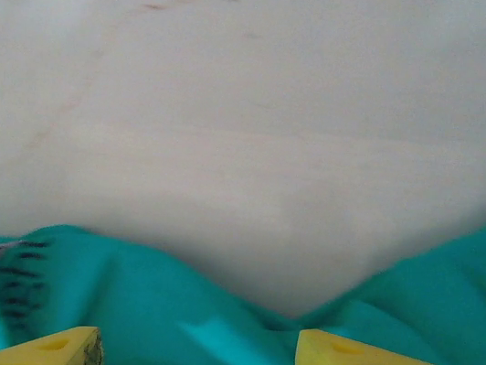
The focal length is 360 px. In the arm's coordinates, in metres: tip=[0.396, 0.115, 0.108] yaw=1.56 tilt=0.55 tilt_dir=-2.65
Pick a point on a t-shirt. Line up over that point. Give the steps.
T-shirt: pixel (178, 308)
Spot straight below the gripper: (250, 284)
Error right in the image ≈ -0.029 m
Error up in the image ≈ -0.007 m
Image right, in the arm's axes = (cos(yaw), sin(yaw)) = (cos(1.56), sin(1.56)) = (0.011, 1.000)
Image up, in the arm's axes = (-sin(yaw), cos(yaw)) = (-1.000, 0.011)
Move = error right × image right + error up × image up = -0.029 × (0.011, 1.000) + (-0.007) × (-1.000, 0.011) = (0.007, -0.029) m
New position = tip + move = (0.396, 0.115) + (0.007, -0.029) = (0.403, 0.086) m
Distance to move = √(0.007² + (-0.029)²) = 0.030 m
Lined up before the move (within 0.02 m)? 0.030 ≥ 0.02, so no
